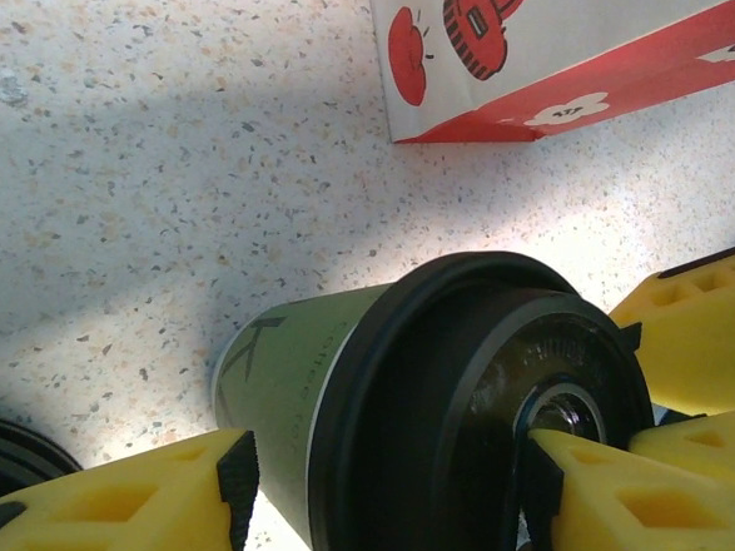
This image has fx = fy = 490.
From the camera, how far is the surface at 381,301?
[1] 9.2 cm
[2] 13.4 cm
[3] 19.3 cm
[1] 9.2 cm
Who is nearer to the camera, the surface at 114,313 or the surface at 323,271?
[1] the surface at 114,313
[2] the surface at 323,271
[1] the surface at 114,313
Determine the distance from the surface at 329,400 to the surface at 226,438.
1.9 cm.
